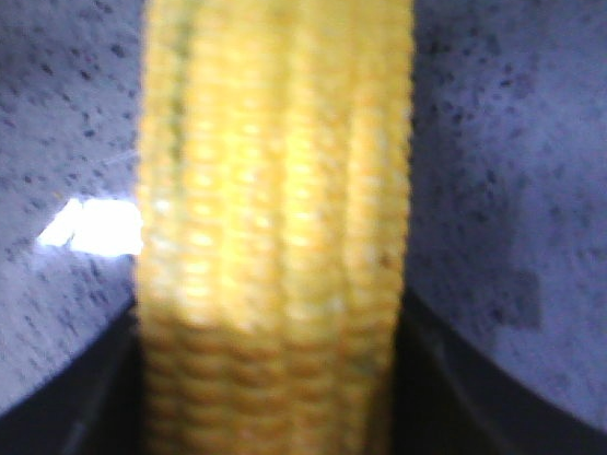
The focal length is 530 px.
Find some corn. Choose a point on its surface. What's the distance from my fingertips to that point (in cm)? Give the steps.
Where the fingertips would meet: pixel (264, 327), depth ≈ 11.7 cm
Corn: pixel (275, 127), depth ≈ 8.1 cm
Forward = object depth − fingertip depth = 8.1 − 11.7 = -3.6 cm
Right of the fingertips ≈ 0.1 cm
Down from the fingertips ≈ -4.0 cm
Distance = √(forward² + right² + down²) = √((-3.6)² + 0.1² + (-4.0)²) = 5.4 cm
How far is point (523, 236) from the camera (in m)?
0.122
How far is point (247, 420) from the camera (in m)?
0.084
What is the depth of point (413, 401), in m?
0.080
